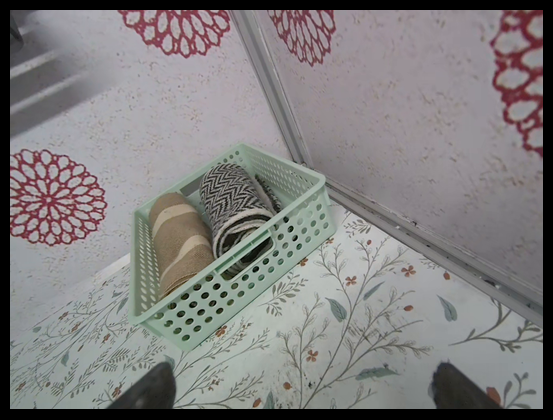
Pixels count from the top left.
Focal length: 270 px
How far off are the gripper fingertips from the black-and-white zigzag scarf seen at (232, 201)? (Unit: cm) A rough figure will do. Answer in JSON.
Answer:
{"estimate_cm": 32}
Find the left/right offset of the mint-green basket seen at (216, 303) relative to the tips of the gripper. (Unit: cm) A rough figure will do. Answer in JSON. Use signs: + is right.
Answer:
{"right_cm": -10}
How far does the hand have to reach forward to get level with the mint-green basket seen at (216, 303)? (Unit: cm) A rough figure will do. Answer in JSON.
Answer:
{"estimate_cm": 18}
